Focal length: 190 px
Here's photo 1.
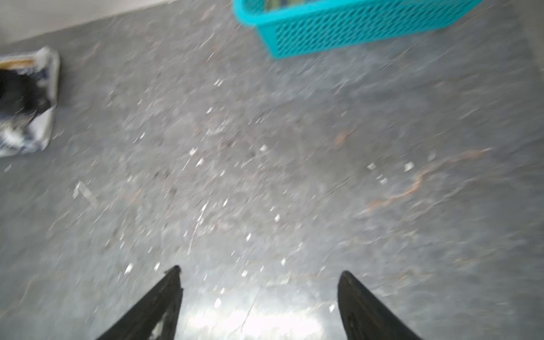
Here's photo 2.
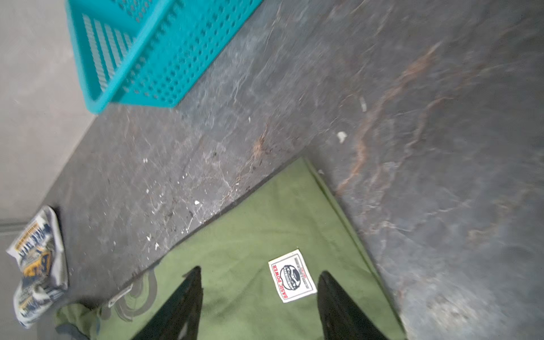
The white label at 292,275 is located 12.4 cm from the end effector's fingertips.
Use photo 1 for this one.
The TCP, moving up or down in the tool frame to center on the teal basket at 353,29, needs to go 13.3 cm up.
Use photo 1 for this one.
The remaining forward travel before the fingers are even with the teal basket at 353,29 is 26.5 cm.
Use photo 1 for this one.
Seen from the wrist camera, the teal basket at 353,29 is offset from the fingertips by 13.5 cm to the right.
